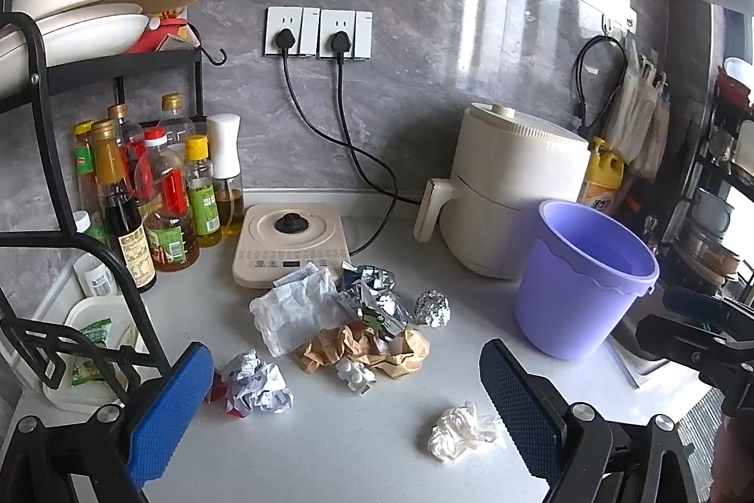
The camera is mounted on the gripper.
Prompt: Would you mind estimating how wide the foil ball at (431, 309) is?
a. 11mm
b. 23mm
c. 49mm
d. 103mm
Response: c. 49mm

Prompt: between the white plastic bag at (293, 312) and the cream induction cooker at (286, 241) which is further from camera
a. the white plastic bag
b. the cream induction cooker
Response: b. the cream induction cooker

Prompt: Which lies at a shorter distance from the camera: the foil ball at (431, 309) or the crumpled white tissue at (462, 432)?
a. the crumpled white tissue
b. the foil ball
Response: a. the crumpled white tissue

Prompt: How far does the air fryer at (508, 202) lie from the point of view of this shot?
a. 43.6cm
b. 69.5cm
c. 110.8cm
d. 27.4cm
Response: a. 43.6cm

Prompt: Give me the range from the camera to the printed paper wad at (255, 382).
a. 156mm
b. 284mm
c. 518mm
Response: b. 284mm

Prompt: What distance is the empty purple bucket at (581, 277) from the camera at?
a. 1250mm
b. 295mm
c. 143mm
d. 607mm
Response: b. 295mm

